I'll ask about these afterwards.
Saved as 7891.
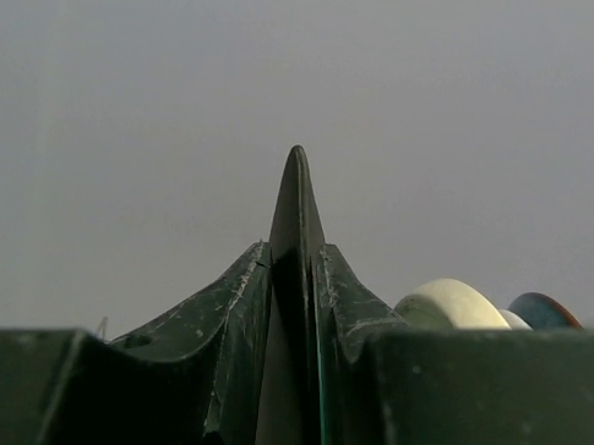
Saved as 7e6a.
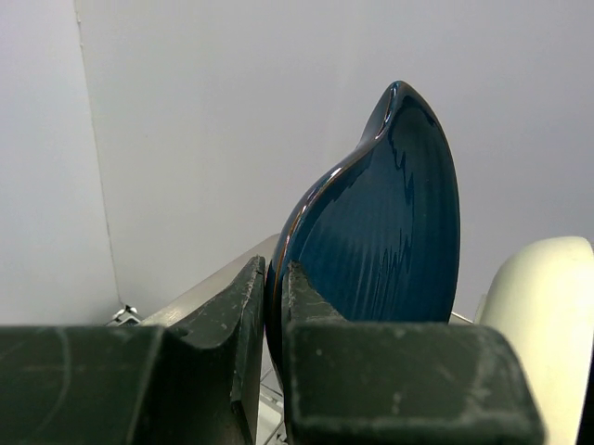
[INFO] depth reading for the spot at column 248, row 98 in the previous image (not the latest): 35 cm
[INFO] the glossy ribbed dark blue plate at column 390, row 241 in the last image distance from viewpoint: 18 cm
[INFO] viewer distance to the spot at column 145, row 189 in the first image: 36 cm
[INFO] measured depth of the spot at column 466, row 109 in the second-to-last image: 37 cm
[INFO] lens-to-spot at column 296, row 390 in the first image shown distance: 12 cm
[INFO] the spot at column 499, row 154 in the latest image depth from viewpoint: 32 cm
